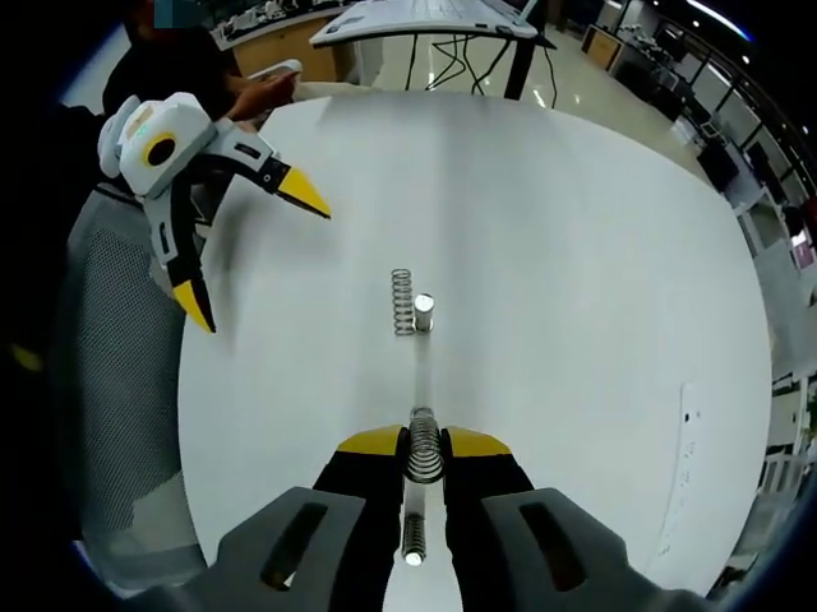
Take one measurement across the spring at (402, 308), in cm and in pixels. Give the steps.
True span ≈ 5.6 cm
Edge pixels: (400, 269), (404, 335)
Span in the image = √((404 − 400)² + (335 − 269)²) = 66 px
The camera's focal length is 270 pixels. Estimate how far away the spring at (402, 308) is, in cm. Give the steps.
Depth = focal length × true span / span in the image = 270 × 5.6 / 66 = 22.9 cm
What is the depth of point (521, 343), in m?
0.211
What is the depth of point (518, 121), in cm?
29.7
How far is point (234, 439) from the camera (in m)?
0.181
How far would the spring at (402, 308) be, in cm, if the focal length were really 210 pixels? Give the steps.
Depth = focal length × true span / span in the image = 210 × 5.6 / 66 = 17.8 cm
